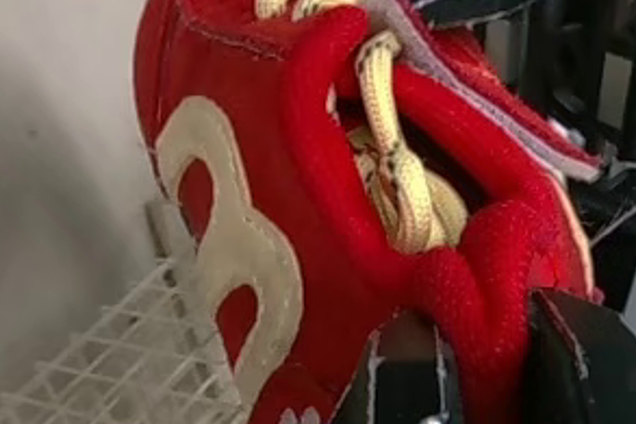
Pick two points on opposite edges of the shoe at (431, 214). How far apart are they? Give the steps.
True span ≈ 6.5 cm
Edge pixels: (205, 297), (589, 158)
Span in pixels = √((589 - 205)² + (297 - 158)²) = 408 px
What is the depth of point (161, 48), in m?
0.156
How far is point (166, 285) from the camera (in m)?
0.298
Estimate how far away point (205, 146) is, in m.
0.128
